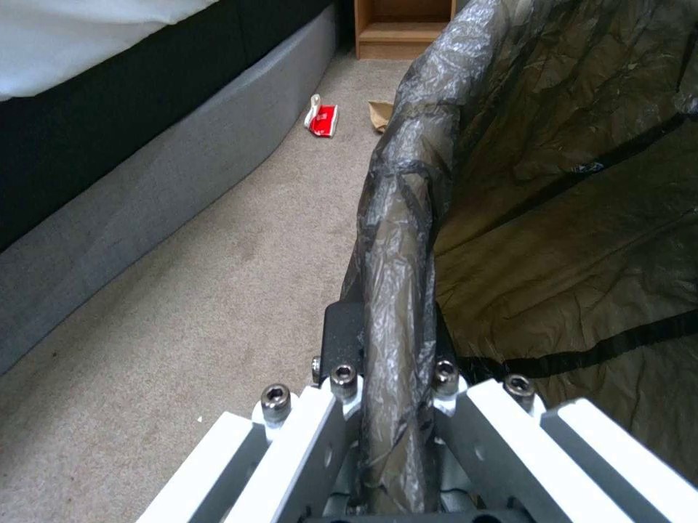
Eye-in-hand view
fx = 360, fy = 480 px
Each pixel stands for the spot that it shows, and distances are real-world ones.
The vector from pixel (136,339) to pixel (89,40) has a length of 369 mm.
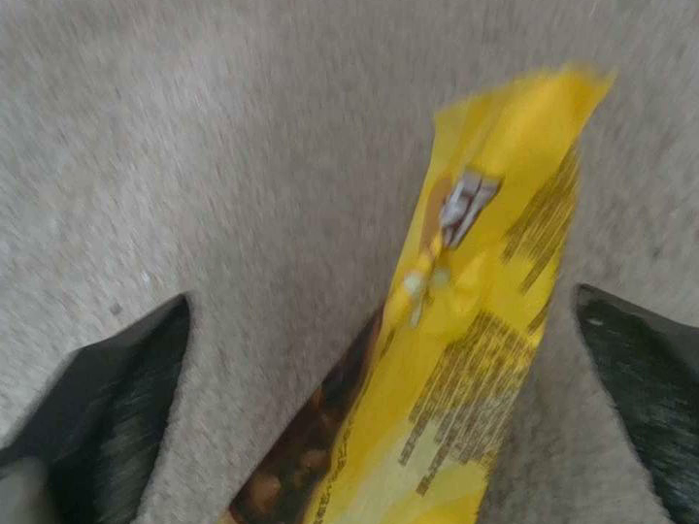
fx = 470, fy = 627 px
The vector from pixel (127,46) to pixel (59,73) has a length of 31 mm.
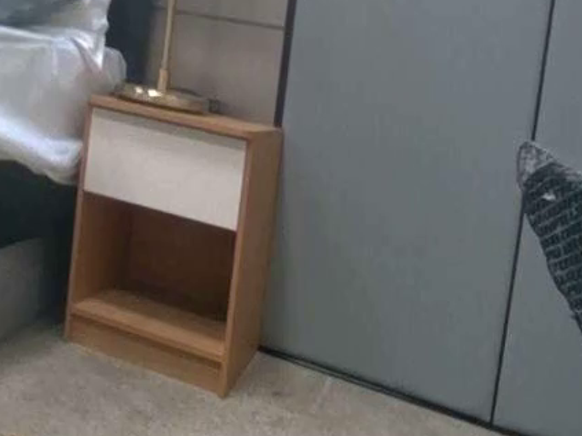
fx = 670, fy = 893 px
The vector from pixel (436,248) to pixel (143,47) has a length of 806 mm.
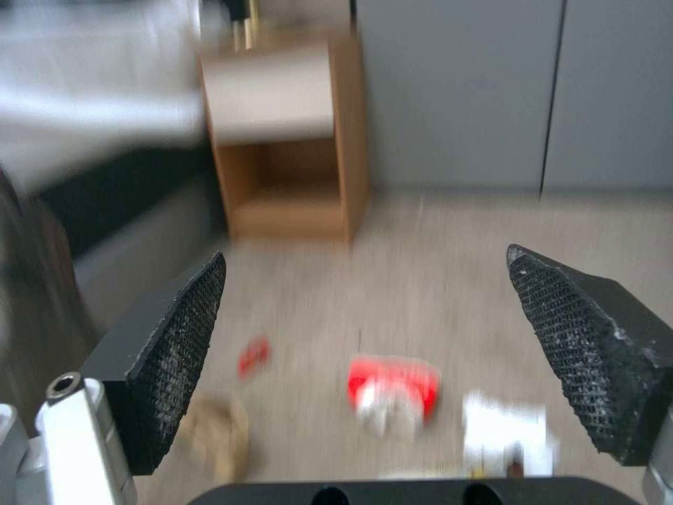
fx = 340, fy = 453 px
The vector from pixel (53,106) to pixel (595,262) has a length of 1072 mm.
